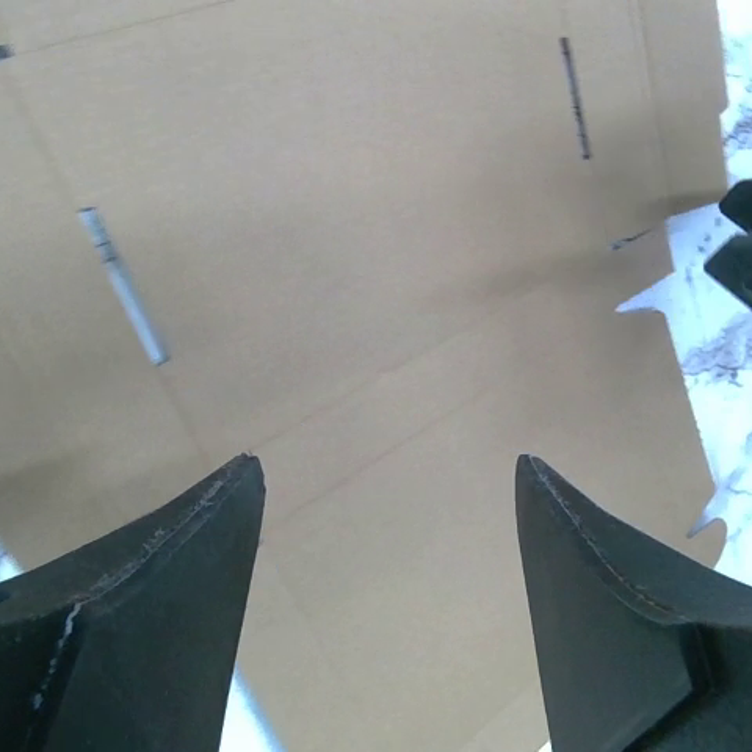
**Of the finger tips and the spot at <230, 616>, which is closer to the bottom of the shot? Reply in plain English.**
The spot at <230, 616> is closer to the bottom edge than the finger tips.

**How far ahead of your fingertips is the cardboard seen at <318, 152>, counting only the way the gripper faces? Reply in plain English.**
Measured along the approach axis, the fingertips are short of the cardboard seen at <318, 152> by 12.6 cm.

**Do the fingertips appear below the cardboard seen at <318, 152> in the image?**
Yep.

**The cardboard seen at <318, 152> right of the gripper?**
Nope.

